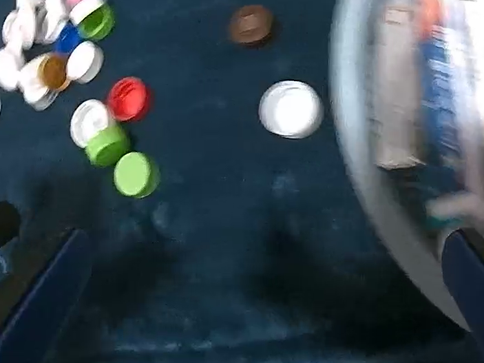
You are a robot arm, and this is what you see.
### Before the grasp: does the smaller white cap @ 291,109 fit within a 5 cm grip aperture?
Yes

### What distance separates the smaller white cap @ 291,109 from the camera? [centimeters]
About 22.6 cm

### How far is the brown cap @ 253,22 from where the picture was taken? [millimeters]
About 249 mm

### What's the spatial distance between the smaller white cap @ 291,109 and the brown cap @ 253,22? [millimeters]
About 61 mm

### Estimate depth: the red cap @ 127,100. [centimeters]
About 26.4 cm

